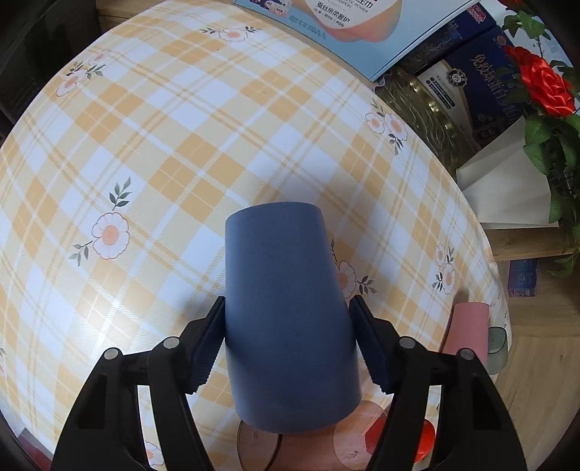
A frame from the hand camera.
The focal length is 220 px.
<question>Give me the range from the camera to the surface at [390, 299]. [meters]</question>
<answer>Its depth is about 0.186 m.</answer>
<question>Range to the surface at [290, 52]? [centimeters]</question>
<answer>The camera is 17.8 cm from the surface at [290, 52].</answer>
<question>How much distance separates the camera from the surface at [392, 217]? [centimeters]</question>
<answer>It's about 19.6 cm away.</answer>
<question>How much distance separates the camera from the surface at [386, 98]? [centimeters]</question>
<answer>The camera is 26.2 cm from the surface at [386, 98].</answer>
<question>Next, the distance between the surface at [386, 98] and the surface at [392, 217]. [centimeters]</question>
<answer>That's roughly 20.8 cm.</answer>
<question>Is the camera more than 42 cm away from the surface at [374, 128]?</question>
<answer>no</answer>
